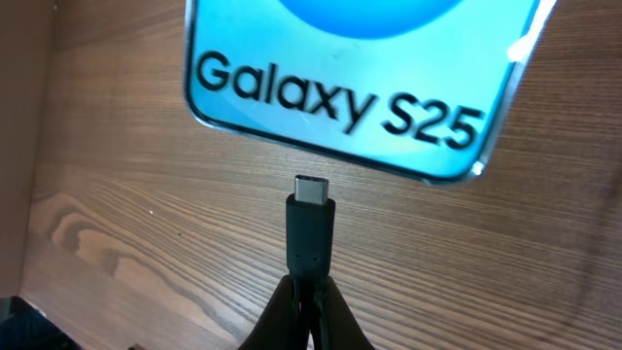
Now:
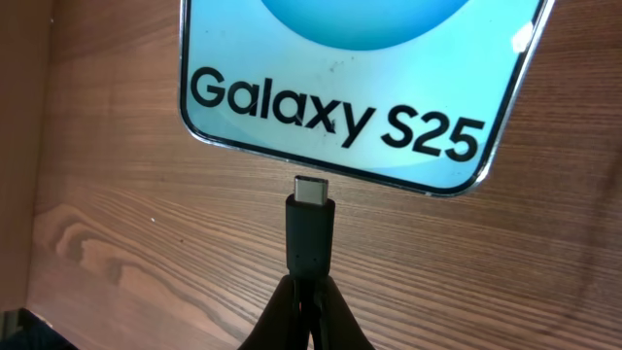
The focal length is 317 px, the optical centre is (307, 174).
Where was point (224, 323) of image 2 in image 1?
[219, 318]
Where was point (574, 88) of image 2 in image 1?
[580, 97]
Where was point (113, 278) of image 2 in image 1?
[108, 269]
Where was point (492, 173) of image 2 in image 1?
[494, 178]
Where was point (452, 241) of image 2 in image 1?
[452, 244]
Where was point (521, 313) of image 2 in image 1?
[518, 318]
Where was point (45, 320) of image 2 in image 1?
[38, 308]
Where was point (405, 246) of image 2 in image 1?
[405, 248]
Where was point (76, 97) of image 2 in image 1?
[77, 86]
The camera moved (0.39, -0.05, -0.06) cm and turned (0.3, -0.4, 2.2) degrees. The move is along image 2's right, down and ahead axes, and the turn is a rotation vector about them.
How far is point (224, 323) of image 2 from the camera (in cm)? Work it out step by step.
In image 1: (219, 318)
Lens distortion: small
Without the rotation = (219, 318) rotated by (-0.3, 0.4, -2.2) degrees = (227, 323)
Parallax in x = 227 - 224 = 3 px, too small to triangulate
Depth by eye ~ 37.4 cm
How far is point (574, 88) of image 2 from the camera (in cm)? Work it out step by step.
In image 1: (580, 97)
Lens distortion: small
Without the rotation = (580, 97) rotated by (-0.3, 0.4, -2.2) degrees = (580, 88)
Parallax in x = 580 - 574 = 6 px, too small to triangulate
Depth by eye ~ 22.0 cm
